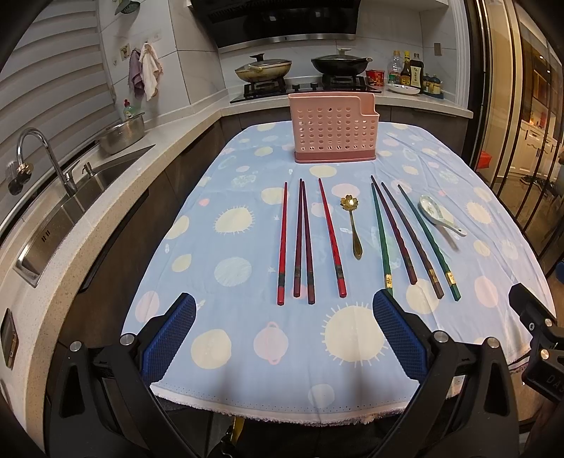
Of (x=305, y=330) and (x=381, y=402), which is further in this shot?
(x=305, y=330)

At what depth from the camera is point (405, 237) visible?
0.27 metres

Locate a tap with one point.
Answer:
(70, 185)

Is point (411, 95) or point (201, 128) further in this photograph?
point (411, 95)

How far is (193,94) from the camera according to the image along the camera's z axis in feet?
2.84

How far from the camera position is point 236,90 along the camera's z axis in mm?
1284

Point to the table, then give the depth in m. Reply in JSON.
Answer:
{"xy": [229, 366], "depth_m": 0.178}

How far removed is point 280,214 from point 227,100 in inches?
42.11

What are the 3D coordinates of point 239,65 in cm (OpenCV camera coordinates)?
(-29.4, -112.0, 115.3)

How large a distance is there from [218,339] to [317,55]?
1.57 meters

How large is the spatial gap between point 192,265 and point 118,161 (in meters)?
0.68

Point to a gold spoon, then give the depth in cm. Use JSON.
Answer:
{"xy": [352, 225], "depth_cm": 30.0}

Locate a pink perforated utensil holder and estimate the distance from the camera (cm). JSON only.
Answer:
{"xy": [333, 128], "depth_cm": 39.7}

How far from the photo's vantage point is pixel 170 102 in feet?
2.74

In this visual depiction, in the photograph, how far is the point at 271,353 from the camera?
0.19 meters

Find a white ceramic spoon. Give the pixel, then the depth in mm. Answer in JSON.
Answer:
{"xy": [436, 215], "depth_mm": 290}

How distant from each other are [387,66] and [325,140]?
4.290 ft

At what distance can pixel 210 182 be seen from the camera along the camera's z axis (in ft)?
1.44

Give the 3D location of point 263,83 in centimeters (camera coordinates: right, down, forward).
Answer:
(-10.8, -82.3, 102.6)

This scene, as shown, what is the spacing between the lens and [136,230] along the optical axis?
16.54 inches

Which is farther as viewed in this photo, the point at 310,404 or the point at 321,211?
the point at 321,211

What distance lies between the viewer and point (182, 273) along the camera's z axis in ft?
0.89
